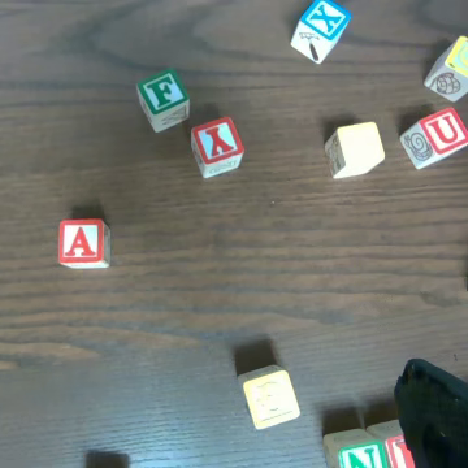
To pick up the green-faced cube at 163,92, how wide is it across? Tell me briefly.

About 1.4 inches.

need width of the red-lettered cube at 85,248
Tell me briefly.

I'd estimate 1.3 inches.

